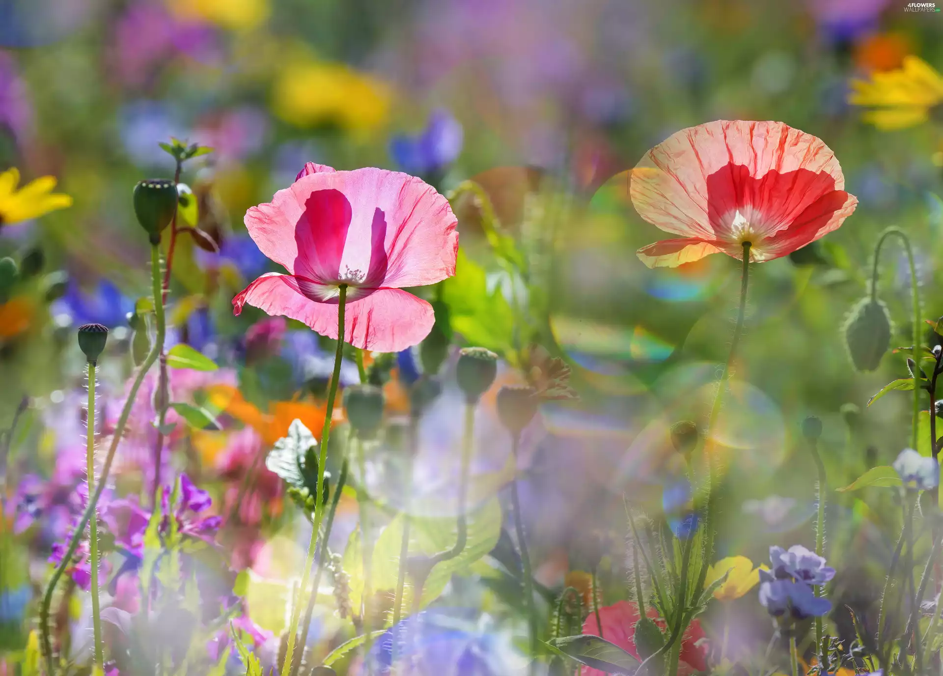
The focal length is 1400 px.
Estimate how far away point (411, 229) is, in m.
0.423
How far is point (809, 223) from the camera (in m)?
0.419
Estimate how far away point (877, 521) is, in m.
0.566
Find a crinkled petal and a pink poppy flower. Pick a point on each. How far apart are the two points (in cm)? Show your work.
Crinkled petal: pixel (713, 152), depth ~ 42.5 cm
Pink poppy flower: pixel (738, 191), depth ~ 42.3 cm
Gap in the image plane ~ 1.4 cm
Depth gap = 42.5 - 42.3 = 0.2 cm
Straight-line distance = sqrt(gap in the image plane**2 + depth gap**2) = sqrt(1.4**2 + 0.2**2) = 1.4 cm
